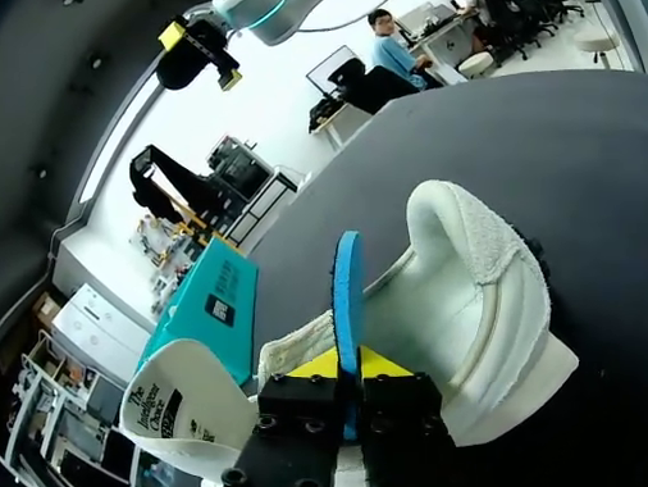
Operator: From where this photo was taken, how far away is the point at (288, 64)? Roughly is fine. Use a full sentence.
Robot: Looking through the camera, the point at (288, 64) is about 2.5 m away.
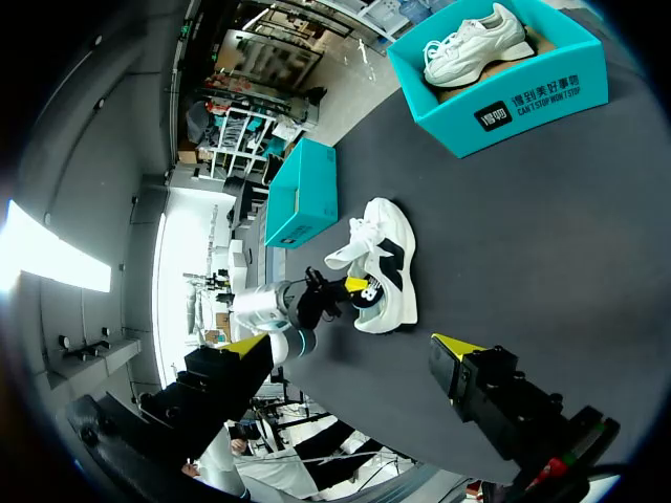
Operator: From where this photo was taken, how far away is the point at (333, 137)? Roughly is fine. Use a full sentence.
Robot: Looking through the camera, the point at (333, 137) is about 2.3 m away.
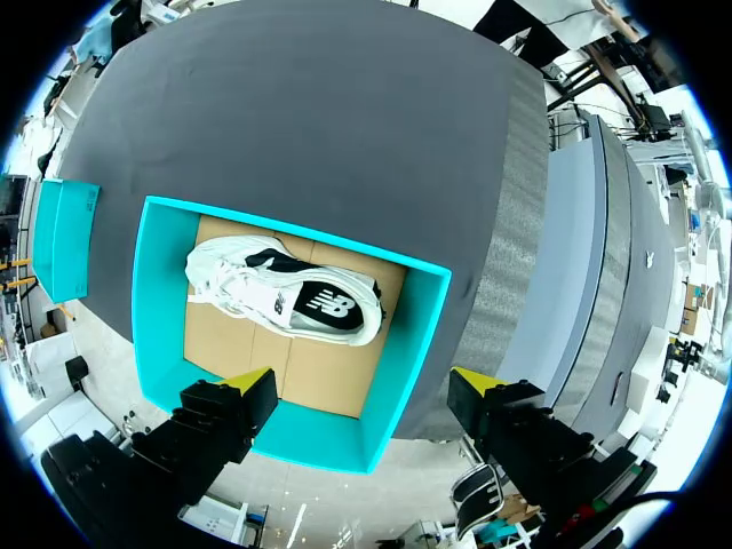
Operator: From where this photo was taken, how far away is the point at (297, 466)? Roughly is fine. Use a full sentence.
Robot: Looking through the camera, the point at (297, 466) is about 1.3 m away.
